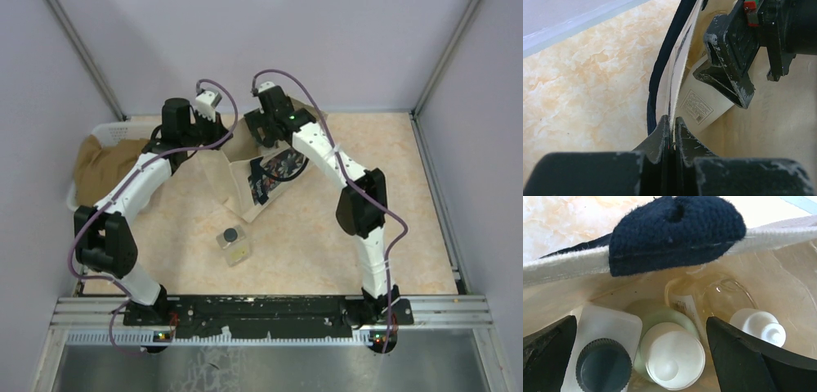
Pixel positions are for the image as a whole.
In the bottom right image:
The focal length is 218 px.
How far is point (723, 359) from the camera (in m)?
0.12
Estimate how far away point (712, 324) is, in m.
0.14
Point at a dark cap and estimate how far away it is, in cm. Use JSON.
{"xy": [603, 367], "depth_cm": 14.4}
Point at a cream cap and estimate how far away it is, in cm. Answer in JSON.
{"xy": [673, 356], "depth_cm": 16.7}
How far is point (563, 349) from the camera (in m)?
0.12
